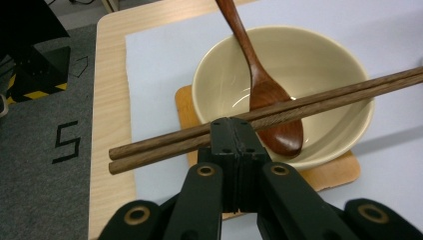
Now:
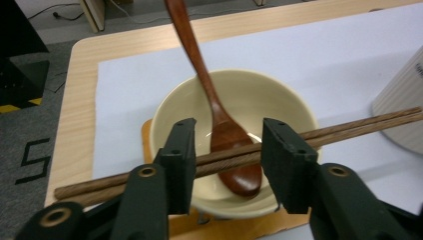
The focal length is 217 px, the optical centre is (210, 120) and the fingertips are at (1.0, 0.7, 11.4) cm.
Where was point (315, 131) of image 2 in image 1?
[368, 82]
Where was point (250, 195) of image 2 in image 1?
[292, 155]
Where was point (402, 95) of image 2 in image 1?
out of view
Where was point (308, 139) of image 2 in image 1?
[360, 90]
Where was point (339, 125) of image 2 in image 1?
[395, 74]
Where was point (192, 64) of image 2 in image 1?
[228, 23]
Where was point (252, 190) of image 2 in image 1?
[294, 150]
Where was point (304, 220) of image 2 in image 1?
[347, 179]
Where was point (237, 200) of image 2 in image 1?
[281, 159]
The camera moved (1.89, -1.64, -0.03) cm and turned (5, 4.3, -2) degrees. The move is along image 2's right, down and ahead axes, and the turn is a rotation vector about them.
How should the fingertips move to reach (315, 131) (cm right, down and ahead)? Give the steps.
Same point in image 1: (368, 82)
Lens distortion: small
Corrected for the turn = (368, 82) rotated by (-5, -4.3, 2) degrees = (344, 108)
Shift in x = 344 - 315 = 29 px
Pixels from centre = 344 - 210 = 134 px
Depth = (focal length × move right - pixels from centre × move ahead) / shift = (217 × 1.89 - 134 × (-0.03)) / 29 = (410.13 - (-4.02)) / 29 = 414.15 / 29 = 14.3 cm
Right of the camera = (x - centre x) × depth / focal length = (315 - 210) × 14.3 / 217 = 6.9 cm
Down from the camera = (y - centre y) × depth / focal length = (131 - 120) × 14.3 / 217 = 0.7 cm
From the fingertips = (right, down, depth) - fingertips = (6.9, 0.7, 14.3) - (1.0, 0.7, 11.4) = (5.9, 0.0, 2.9) cm
If I closed now, would that point be between the fingertips? no
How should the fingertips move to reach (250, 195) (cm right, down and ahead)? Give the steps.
Same point in image 1: (292, 155)
Lens distortion: small
Corrected for the turn = (292, 155) rotated by (-5, -4.3, 2) degrees = (274, 176)
Shift in x = 274 - 250 = 24 px
Pixels from centre = 274 - 210 = 64 px
Depth = (focal length × move right - pixels from centre × move ahead) / shift = (217 × 1.89 - 64 × (-0.03)) / 24 = (410.13 - (-1.92)) / 24 = 412.05 / 24 = 17.2 cm
Right of the camera = (x - centre x) × depth / focal length = (250 - 210) × 17.2 / 217 = 3.2 cm
Down from the camera = (y - centre y) × depth / focal length = (195 - 120) × 17.2 / 217 = 5.9 cm
From the fingertips = (right, down, depth) - fingertips = (3.2, 5.9, 17.2) - (1.0, 0.7, 11.4) = (2.2, 5.2, 5.8) cm
If I closed now, would that point be between the fingertips? no
